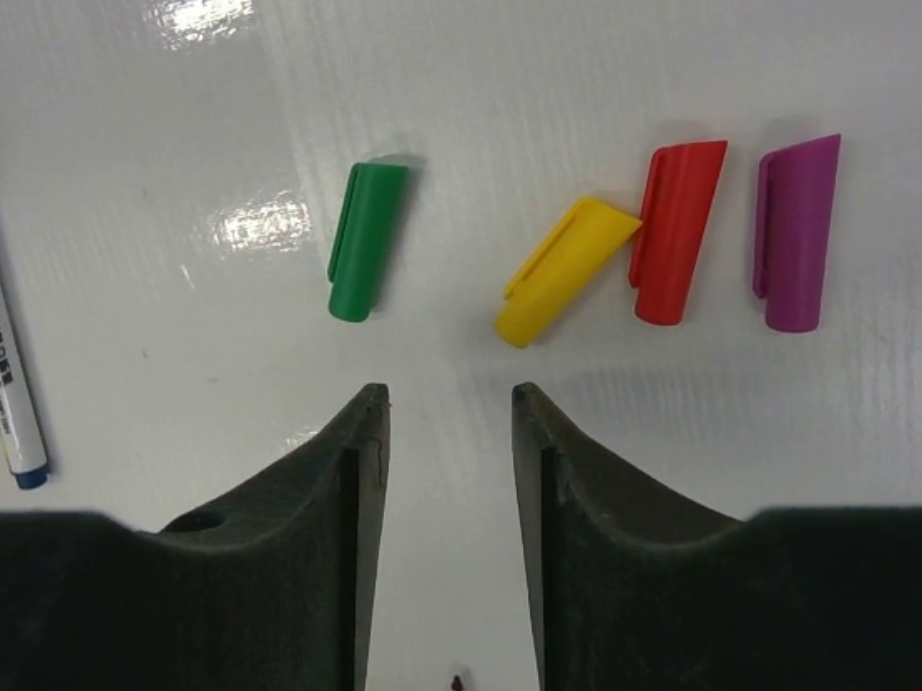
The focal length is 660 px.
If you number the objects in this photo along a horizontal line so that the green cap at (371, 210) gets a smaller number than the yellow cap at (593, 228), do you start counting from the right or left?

left

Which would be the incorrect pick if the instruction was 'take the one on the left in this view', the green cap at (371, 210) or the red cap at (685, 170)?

the red cap

